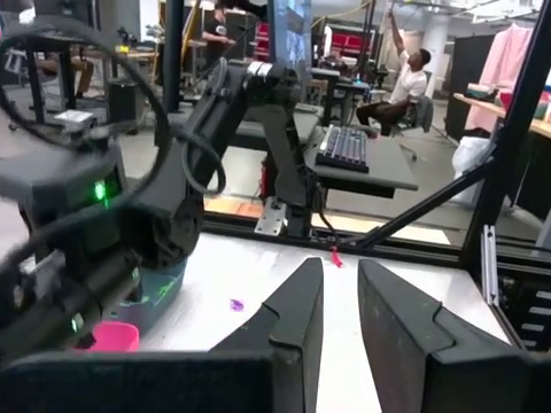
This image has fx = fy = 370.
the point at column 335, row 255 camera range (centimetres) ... 71.8
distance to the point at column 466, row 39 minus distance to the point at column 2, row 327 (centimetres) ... 455.8
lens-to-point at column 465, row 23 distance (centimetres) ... 479.4
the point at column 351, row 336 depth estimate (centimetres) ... 52.4
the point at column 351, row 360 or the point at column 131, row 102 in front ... point at column 351, row 360
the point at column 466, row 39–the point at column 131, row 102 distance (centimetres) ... 431.6
